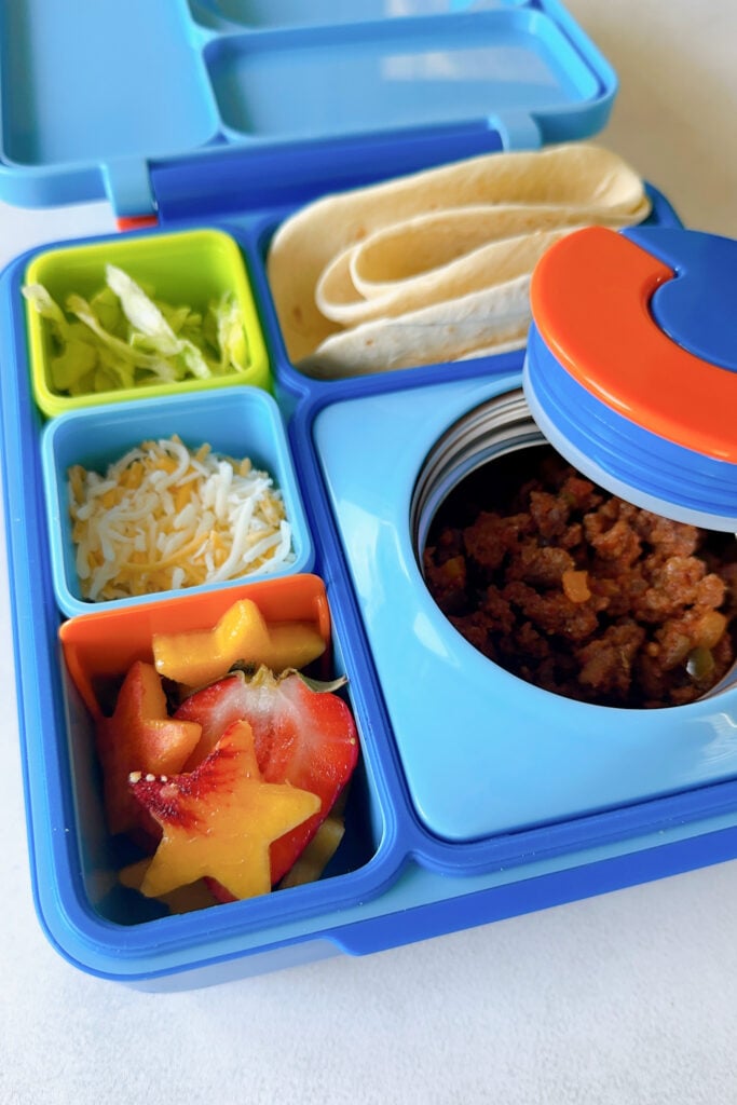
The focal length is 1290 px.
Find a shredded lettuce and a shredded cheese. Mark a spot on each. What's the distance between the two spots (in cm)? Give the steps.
Shredded lettuce: pixel (137, 337), depth ≈ 34.8 cm
Shredded cheese: pixel (174, 521), depth ≈ 32.2 cm
Gap across the image ≈ 5.2 cm
Depth gap = 34.8 − 32.2 = 2.6 cm
Total distance = √(gap across the image² + depth gap²) = √(5.2² + 2.6²) = 5.8 cm
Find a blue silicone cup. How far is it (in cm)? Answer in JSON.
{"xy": [165, 419], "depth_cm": 32.9}
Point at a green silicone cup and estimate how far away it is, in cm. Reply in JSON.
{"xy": [160, 275], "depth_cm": 36.2}
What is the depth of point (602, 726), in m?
0.286
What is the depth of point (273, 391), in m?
0.339
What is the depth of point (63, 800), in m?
0.276
